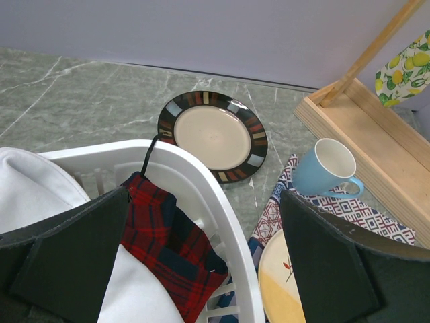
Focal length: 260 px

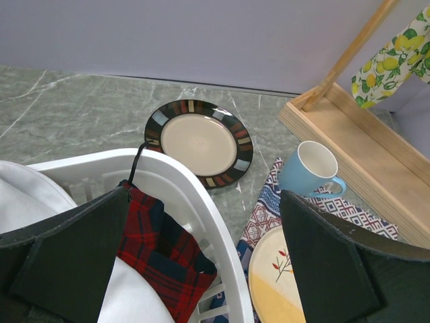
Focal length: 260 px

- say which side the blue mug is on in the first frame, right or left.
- right
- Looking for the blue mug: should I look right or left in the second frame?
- right
